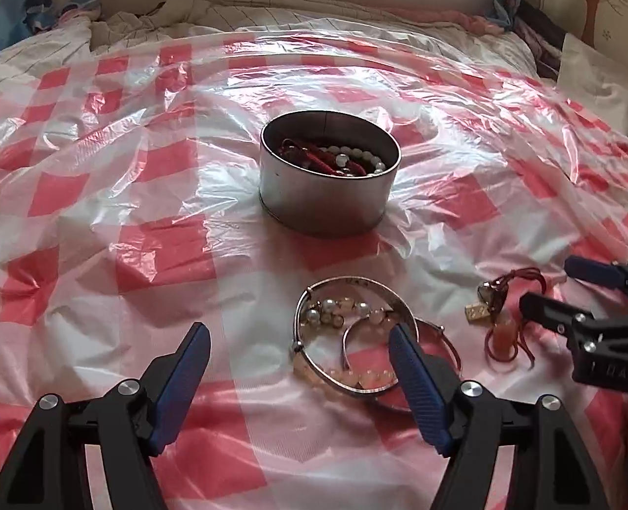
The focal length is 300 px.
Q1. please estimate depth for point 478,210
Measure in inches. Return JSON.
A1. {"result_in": 8.4}

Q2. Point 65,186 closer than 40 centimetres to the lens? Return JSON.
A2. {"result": true}

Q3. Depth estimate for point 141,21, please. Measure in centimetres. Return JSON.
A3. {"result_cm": 54.4}

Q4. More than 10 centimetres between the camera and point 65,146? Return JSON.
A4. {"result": true}

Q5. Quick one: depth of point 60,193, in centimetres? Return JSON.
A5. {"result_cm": 19.2}

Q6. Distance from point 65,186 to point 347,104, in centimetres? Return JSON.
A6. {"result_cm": 31.5}

